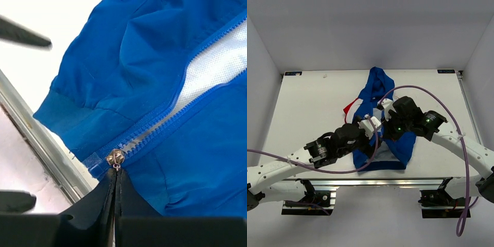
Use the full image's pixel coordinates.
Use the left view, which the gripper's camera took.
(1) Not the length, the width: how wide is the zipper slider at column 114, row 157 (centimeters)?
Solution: about 1.0 centimetres
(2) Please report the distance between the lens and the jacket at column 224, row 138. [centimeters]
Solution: about 27.1 centimetres
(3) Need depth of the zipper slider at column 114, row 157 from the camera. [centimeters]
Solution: about 15.1 centimetres
